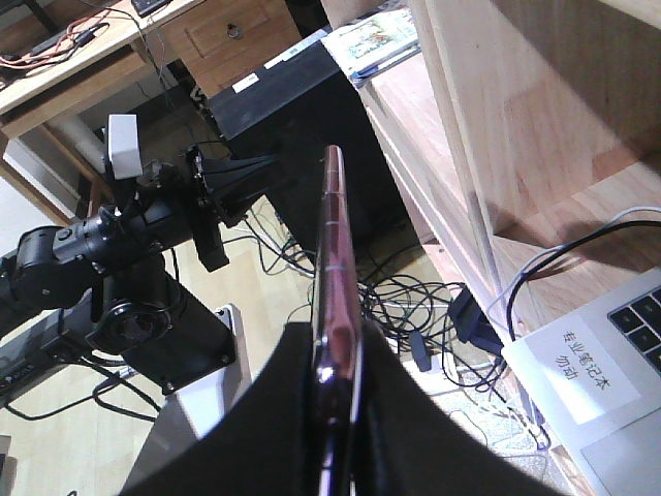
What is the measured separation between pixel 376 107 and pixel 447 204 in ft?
1.016

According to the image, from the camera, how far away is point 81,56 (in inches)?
64.08

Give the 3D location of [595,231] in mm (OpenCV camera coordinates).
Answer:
(244, -1, 480)

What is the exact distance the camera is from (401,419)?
0.077 m

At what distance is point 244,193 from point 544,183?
28.7cm

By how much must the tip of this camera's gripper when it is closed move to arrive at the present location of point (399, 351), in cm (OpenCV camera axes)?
(17.4, 28.3, 122.5)

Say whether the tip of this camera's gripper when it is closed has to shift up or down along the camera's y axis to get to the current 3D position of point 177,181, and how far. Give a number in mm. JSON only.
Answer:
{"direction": "up", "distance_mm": 75}

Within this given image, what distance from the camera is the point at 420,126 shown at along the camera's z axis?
69.0 centimetres

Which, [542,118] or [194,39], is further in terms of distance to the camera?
[194,39]

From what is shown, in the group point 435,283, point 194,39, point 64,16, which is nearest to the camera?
point 435,283

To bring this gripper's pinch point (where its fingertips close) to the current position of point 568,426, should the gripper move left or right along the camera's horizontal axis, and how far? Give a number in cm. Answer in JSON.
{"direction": "right", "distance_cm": 17.4}

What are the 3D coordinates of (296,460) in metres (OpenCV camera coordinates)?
(-0.005, 0.029, 0.066)

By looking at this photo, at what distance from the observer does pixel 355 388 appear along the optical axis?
9.2 centimetres

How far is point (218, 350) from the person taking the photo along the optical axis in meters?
0.582

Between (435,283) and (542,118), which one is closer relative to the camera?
(542,118)

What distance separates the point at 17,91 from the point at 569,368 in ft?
5.961

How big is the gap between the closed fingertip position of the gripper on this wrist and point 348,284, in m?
0.019

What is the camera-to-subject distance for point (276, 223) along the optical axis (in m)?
1.888

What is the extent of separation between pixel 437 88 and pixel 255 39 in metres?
1.426

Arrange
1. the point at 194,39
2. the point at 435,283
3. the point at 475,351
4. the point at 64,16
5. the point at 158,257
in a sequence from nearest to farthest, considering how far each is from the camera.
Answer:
1. the point at 158,257
2. the point at 475,351
3. the point at 435,283
4. the point at 194,39
5. the point at 64,16

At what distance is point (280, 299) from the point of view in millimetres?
1640

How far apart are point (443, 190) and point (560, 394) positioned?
0.992ft

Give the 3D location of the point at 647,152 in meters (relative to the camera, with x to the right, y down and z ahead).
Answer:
(0.310, -0.080, 0.511)

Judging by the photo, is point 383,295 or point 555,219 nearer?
point 555,219

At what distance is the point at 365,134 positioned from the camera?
136.1 cm

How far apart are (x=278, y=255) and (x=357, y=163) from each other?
52.1 centimetres

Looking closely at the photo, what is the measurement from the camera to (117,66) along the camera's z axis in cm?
165.0
